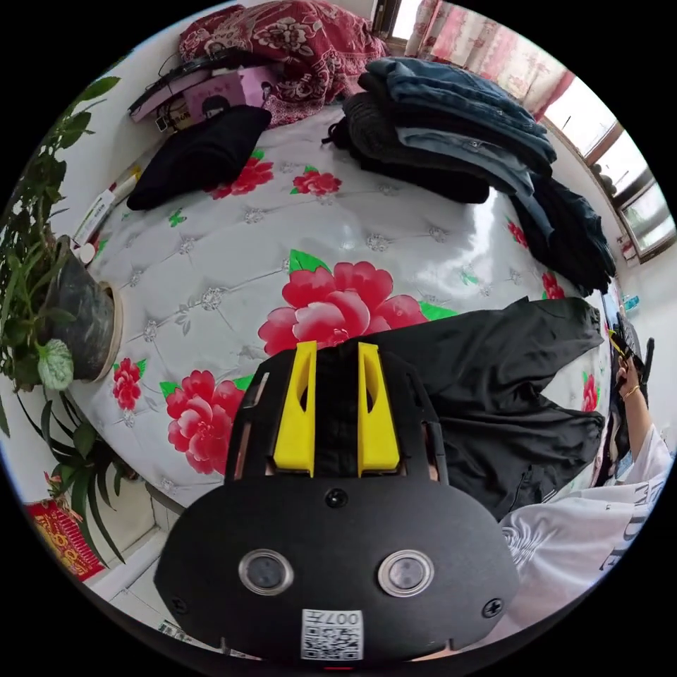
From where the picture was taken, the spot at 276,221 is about 27.5 cm away.
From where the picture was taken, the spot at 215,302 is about 24.5 cm away.
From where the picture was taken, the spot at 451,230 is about 30.9 cm away.
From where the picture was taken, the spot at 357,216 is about 28.9 cm away.
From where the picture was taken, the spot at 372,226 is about 28.8 cm away.
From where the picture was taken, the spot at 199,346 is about 23.3 cm away.
